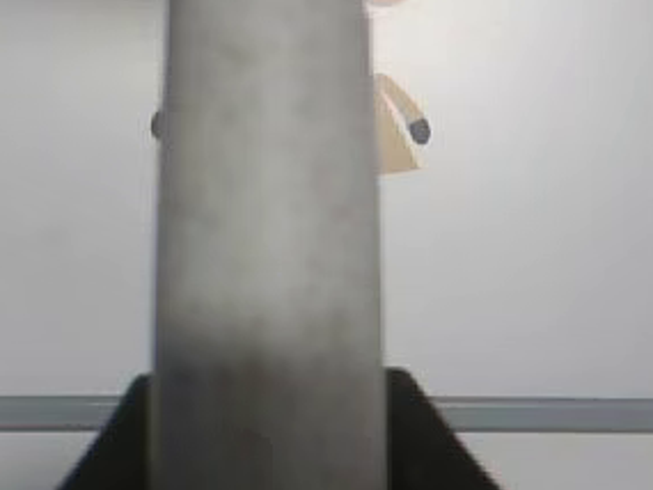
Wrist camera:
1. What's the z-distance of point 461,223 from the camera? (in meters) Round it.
0.27 m.
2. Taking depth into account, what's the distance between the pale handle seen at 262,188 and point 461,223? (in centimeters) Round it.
19 cm.
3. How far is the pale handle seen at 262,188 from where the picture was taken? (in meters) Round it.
0.09 m.
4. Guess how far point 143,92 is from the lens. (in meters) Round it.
0.27 m.
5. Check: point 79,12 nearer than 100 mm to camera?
No.
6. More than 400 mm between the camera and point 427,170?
No.
